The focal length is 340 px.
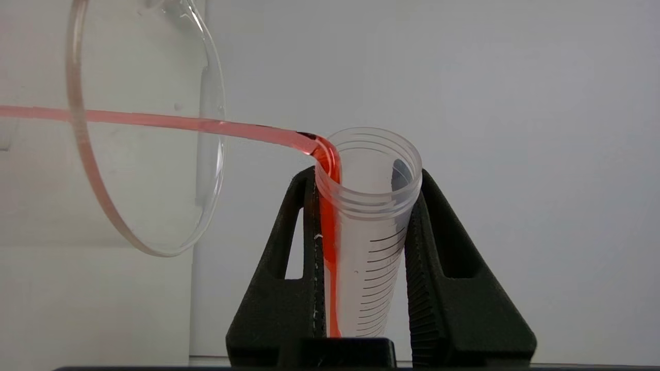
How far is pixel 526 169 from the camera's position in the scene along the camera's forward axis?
0.359 meters

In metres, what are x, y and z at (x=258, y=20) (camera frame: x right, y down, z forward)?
(-0.084, -0.192, 0.380)

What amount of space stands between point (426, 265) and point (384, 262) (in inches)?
1.56

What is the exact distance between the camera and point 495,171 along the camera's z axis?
360 millimetres

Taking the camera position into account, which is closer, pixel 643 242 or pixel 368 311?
pixel 368 311

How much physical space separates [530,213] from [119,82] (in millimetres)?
391

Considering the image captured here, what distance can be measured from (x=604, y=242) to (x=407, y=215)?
337 millimetres

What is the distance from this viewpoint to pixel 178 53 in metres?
0.315

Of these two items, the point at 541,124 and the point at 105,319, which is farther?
the point at 541,124

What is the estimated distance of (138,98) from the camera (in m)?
0.252

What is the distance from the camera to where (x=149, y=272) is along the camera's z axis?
0.267m

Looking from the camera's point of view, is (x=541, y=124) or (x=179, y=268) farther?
(x=541, y=124)

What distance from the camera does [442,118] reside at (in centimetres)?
36.5

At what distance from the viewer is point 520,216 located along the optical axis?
0.355 metres

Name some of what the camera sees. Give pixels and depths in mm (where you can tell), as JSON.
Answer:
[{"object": "clear graduated test tube", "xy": [367, 232]}, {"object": "red stream", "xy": [154, 121], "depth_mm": 275}]

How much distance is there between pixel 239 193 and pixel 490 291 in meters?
0.303

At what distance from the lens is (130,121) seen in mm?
242

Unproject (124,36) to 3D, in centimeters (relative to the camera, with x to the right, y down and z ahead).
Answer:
(-14.7, -10.8, 23.4)
